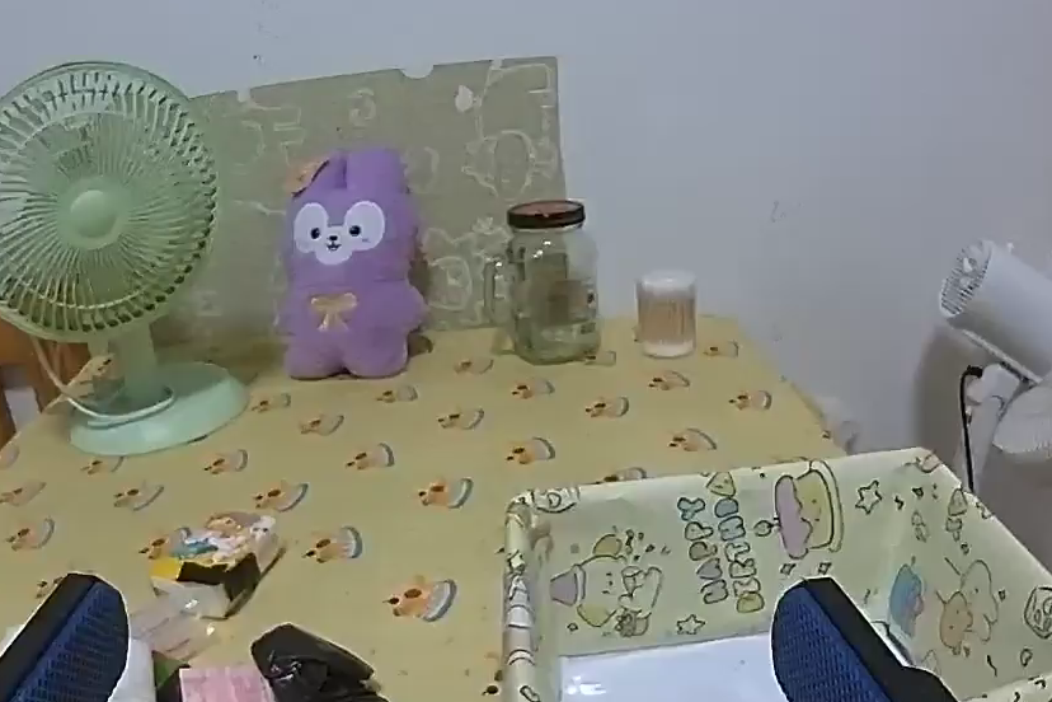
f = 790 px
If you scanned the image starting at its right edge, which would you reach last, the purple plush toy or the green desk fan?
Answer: the green desk fan
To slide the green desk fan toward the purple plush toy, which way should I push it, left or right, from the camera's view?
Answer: right
